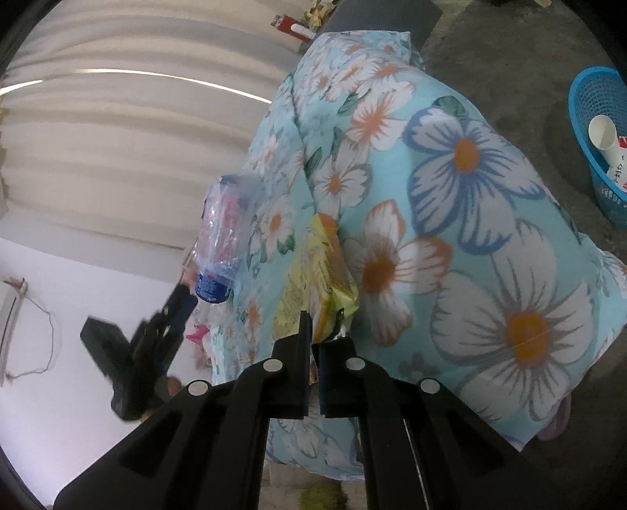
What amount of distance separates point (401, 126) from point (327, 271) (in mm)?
89

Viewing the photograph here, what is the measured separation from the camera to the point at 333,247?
12.6cm

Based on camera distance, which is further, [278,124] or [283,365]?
[278,124]

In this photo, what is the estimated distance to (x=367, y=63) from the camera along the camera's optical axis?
0.15 meters

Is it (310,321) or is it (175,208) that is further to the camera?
(175,208)

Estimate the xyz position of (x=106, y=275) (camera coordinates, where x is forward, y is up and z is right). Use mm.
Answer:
(1073, -102, -1244)

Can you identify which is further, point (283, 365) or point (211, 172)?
point (211, 172)

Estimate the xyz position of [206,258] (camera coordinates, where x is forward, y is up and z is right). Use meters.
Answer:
(0.331, 0.001, -0.153)

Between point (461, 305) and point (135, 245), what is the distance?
1693mm

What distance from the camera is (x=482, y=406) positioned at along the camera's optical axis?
0.06 m

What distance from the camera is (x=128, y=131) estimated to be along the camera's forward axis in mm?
862

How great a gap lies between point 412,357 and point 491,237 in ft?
0.18

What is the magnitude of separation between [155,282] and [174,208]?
46.3 centimetres

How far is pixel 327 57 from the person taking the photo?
23.9cm

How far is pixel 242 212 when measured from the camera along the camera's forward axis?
0.994 feet

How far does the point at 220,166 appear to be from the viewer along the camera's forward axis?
1.19 metres

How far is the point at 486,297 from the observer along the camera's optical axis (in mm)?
66

